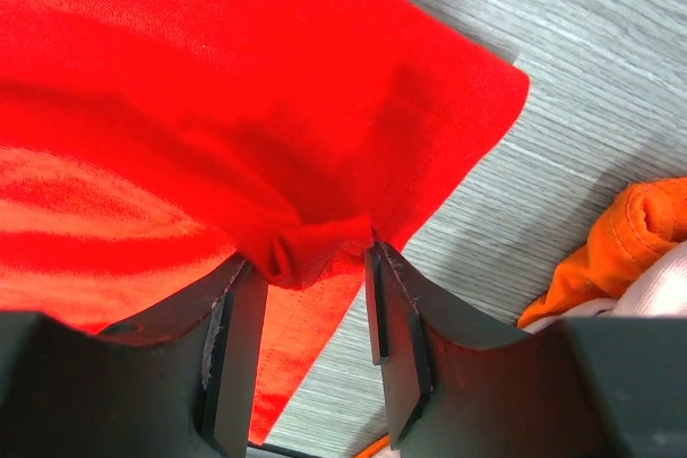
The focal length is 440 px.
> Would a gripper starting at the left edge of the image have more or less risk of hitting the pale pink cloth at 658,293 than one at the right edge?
Less.
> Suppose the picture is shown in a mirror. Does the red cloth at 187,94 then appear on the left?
No.
